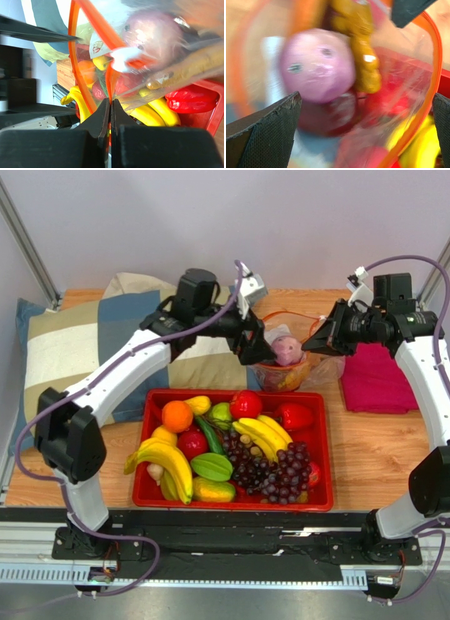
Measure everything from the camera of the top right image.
Compared with the fingertips, the pink-purple ball located at 318,72 sits off to the side by 5 cm left.
The distance from the camera to the pink-purple ball located at 318,72 is 20 cm.
